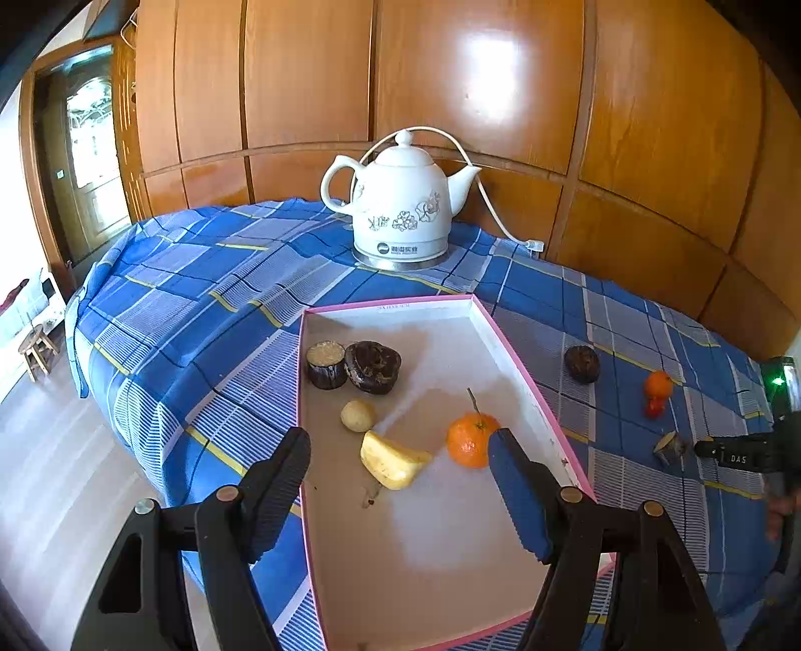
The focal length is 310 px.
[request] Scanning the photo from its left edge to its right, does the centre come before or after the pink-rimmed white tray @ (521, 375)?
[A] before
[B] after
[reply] A
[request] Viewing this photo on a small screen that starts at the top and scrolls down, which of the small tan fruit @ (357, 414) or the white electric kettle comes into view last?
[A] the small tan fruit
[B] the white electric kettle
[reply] A
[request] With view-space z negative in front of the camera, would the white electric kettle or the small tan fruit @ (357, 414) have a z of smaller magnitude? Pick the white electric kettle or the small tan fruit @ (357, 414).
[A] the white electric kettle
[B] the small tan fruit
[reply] B
